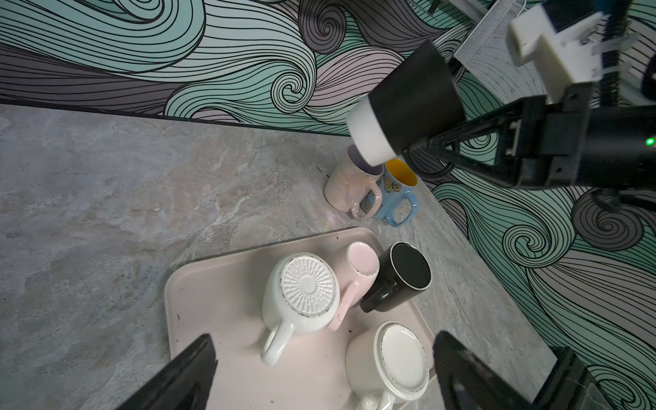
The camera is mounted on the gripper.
Of the pink mug at (354, 262) and the blue mug at (390, 185), the one the claw is nearest to is the pink mug.
The approach-axis offset between the TCP and the black mug at (404, 278) is 7.9 in.
Distance from the claw tips to the pink tray at (215, 289) is estimated at 10.8 in.
The off-center distance of the black mug at (404, 278) from the gripper centerline is 4.8 in right.
